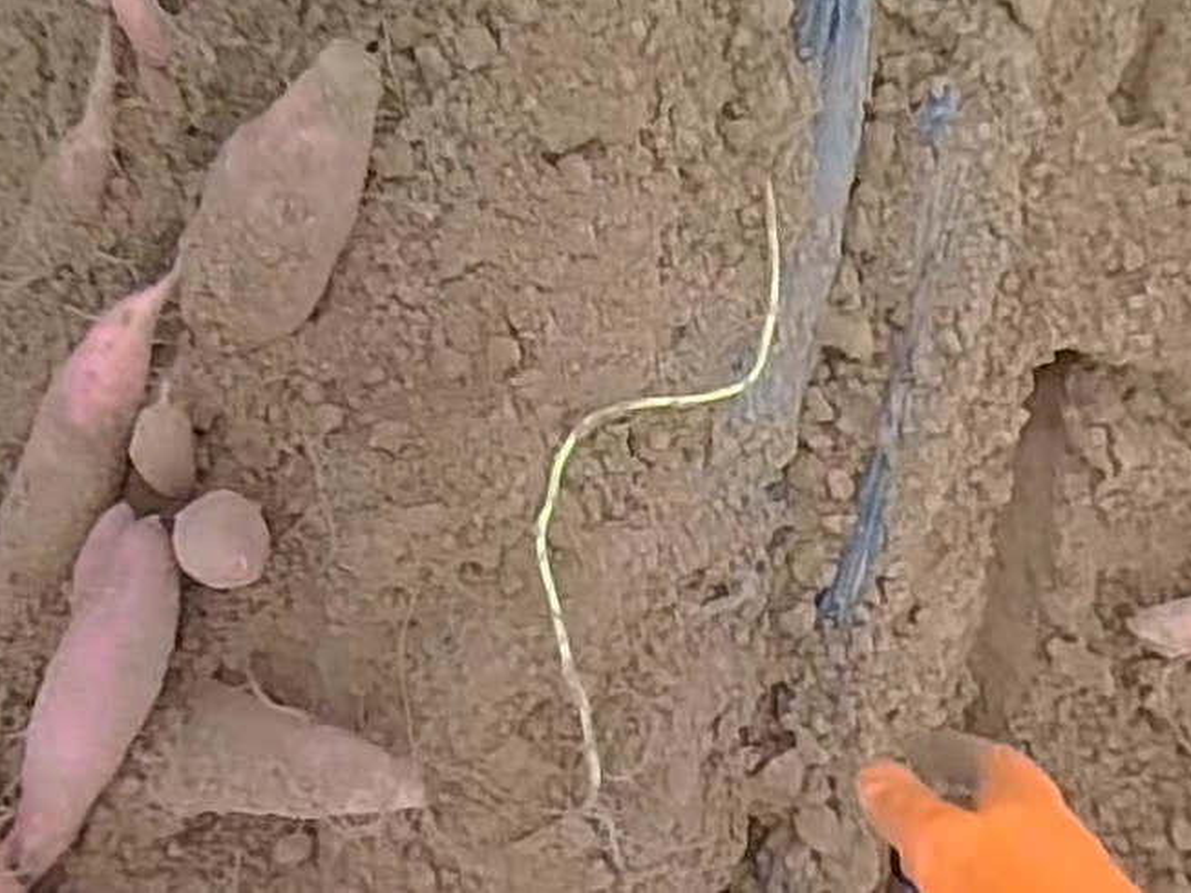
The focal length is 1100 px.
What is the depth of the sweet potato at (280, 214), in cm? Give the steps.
Edge pixels: (338, 39), (227, 350)
Physical span ≈ 18.0 cm
Span in pixels = √((338 − 227)² + (350 − 39)²) = 330 px
Depth = focal length × physical span / span in pixels = 1100 × 18.0 / 330 = 60.0 cm
